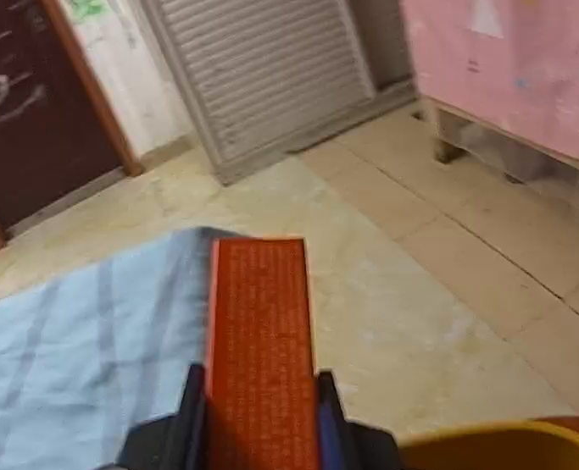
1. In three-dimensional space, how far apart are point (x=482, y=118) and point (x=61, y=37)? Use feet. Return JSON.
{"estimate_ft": 6.2}
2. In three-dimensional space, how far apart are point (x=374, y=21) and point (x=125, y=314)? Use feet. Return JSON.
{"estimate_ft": 6.9}
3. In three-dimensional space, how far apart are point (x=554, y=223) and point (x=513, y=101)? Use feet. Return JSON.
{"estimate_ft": 1.2}
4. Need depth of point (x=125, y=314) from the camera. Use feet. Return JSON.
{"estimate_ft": 0.9}
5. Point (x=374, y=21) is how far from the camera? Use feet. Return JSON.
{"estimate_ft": 6.9}
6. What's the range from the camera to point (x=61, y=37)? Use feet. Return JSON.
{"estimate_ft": 7.1}
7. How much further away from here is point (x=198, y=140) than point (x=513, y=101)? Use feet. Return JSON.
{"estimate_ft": 2.6}
